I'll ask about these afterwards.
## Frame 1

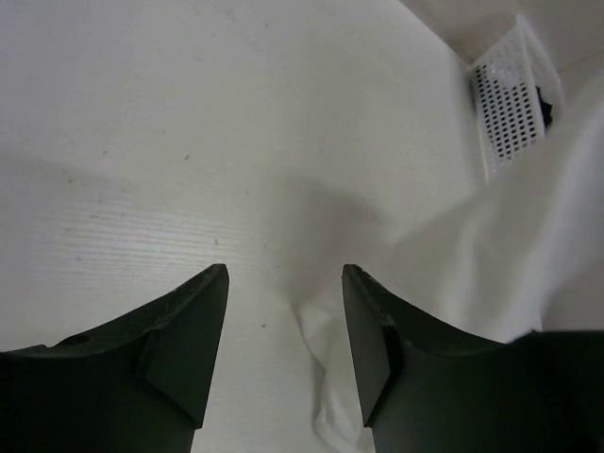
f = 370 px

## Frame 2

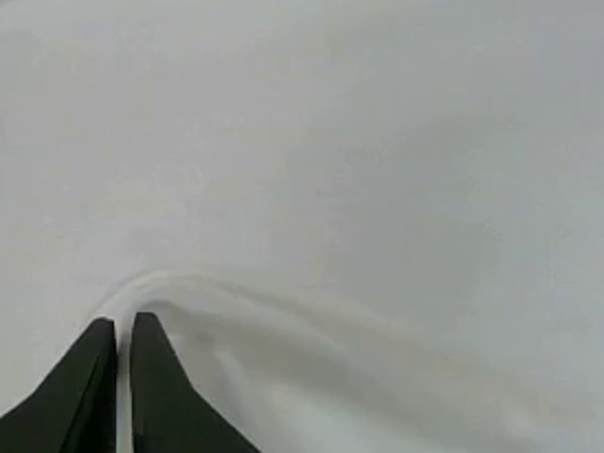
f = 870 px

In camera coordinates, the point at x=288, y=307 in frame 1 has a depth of 30 cm.
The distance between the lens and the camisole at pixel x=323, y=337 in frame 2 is 42 cm.
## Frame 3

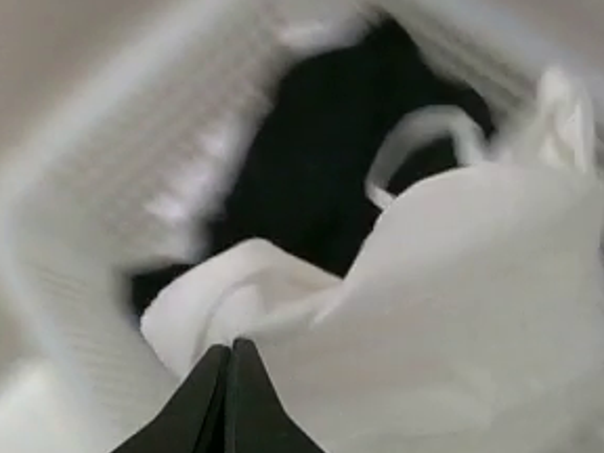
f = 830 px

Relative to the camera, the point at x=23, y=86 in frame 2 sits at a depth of 62 cm.
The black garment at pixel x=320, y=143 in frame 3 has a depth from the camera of 42 cm.
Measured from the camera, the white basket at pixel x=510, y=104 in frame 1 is 61 cm away.
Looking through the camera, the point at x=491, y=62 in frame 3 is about 40 cm away.
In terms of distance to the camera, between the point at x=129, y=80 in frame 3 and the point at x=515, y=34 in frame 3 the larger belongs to the point at x=129, y=80 in frame 3.
